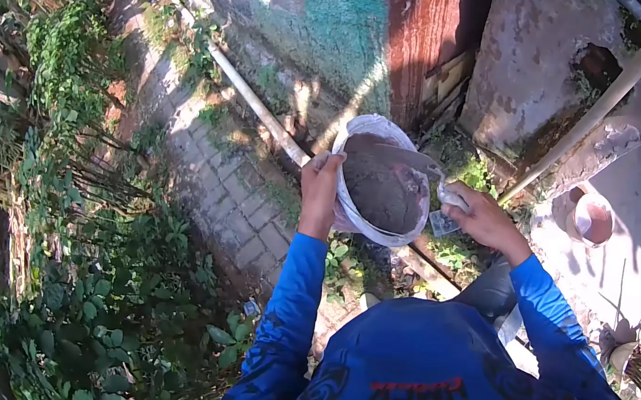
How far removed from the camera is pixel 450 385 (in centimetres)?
23.3

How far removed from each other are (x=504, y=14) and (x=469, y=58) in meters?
0.376

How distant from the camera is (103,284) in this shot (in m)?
0.615

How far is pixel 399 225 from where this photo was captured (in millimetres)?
571

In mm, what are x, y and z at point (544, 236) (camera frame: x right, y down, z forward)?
(987, 189, 1012)

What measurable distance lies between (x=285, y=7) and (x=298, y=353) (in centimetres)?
112.4

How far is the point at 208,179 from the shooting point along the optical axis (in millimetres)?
1791

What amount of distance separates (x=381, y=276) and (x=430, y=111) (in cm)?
82.9

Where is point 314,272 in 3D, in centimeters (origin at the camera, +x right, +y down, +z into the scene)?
(-1.0, 10.8, 42.3)

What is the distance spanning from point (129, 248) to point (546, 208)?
6.197ft

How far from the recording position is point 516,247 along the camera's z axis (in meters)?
0.348

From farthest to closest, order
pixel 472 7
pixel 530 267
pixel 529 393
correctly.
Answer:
pixel 472 7, pixel 530 267, pixel 529 393

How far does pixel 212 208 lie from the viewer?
66.97 inches

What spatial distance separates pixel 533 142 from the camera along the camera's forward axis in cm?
80.4

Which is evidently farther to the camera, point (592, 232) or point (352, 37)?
point (592, 232)

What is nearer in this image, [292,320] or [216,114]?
[292,320]

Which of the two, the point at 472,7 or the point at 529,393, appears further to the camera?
the point at 472,7

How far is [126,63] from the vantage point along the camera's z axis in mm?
2572

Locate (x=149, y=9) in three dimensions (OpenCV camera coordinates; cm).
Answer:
(-259.0, -259.6, 296.5)

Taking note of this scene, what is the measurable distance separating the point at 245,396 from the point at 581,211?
1.427 m

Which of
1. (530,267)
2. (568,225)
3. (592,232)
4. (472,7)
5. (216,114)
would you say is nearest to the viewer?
(530,267)

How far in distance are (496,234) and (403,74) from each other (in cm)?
61.4

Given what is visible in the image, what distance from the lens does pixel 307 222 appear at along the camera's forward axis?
41.9 centimetres
